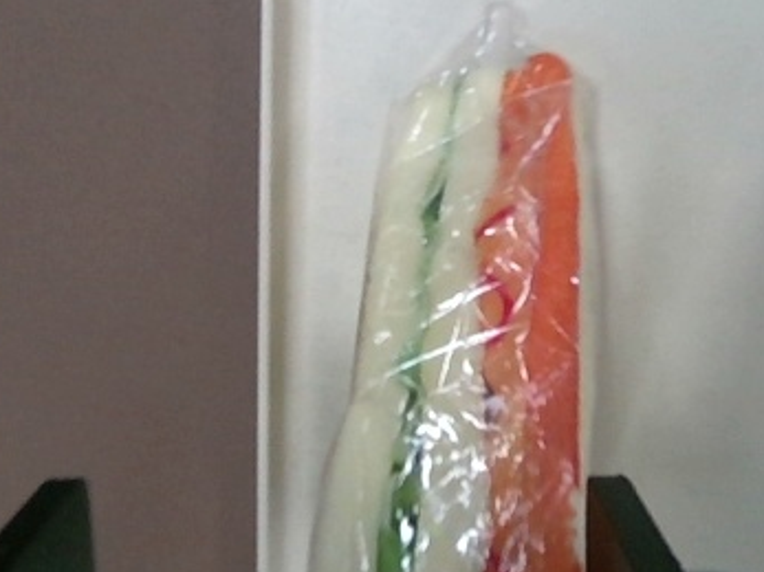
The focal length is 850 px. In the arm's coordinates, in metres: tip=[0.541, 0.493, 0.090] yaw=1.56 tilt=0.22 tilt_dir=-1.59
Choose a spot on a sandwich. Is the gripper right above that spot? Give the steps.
Sandwich: at (463, 379)
Where the gripper would land: (354, 472)
Offset right in the image ≈ 0.018 m
Offset up in the image ≈ 0.014 m
Image right, in the arm's axes = (cos(yaw), sin(yaw)) = (cos(1.56), sin(1.56)) = (0.011, 1.000)
Image up, in the arm's axes = (-sin(yaw), cos(yaw)) = (-1.000, 0.011)
Move = offset right × image right + offset up × image up = 0.018 × (0.011, 1.000) + 0.014 × (-1.000, 0.011) = (-0.014, 0.018) m
New position = tip + move = (0.541, 0.493) + (-0.014, 0.018) = (0.527, 0.511) m
Distance to move = √((-0.014)² + 0.018²) = 0.023 m
Lined up (within 0.02 m)? 0.023 ≥ 0.02, so no
